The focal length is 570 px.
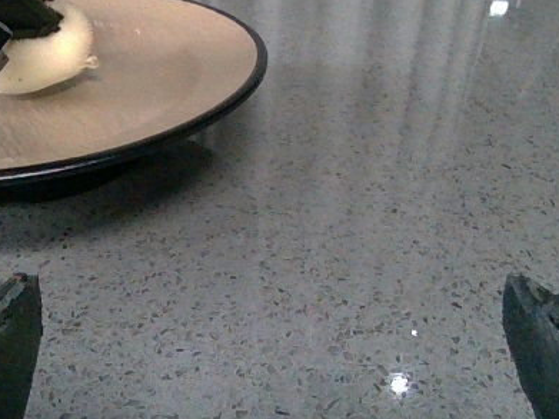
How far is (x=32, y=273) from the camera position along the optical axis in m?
0.201

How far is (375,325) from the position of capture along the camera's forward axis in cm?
19.4

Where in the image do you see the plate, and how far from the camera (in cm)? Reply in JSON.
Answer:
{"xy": [172, 45], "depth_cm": 30.6}

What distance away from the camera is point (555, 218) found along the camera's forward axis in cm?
25.5

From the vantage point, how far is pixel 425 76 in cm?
38.9

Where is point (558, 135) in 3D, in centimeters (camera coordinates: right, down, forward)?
(15.0, -4.1, 32.3)

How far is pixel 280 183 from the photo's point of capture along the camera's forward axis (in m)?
0.264

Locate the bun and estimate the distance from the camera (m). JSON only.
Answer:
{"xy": [49, 57], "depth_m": 0.259}

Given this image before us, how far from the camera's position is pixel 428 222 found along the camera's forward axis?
24.6 cm

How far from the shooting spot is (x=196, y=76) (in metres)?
0.274

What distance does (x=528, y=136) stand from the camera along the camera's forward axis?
32.0 centimetres

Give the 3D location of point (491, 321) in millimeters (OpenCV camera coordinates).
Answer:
(69, 36, 200)

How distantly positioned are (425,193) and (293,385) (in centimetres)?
12.7

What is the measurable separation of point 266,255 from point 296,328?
1.49 inches

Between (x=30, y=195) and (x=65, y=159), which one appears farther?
(x=30, y=195)

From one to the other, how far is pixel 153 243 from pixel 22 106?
110 mm

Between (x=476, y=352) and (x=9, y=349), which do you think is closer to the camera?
(x=9, y=349)

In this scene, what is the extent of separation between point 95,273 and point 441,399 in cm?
12.0

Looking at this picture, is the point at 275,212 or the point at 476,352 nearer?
the point at 476,352
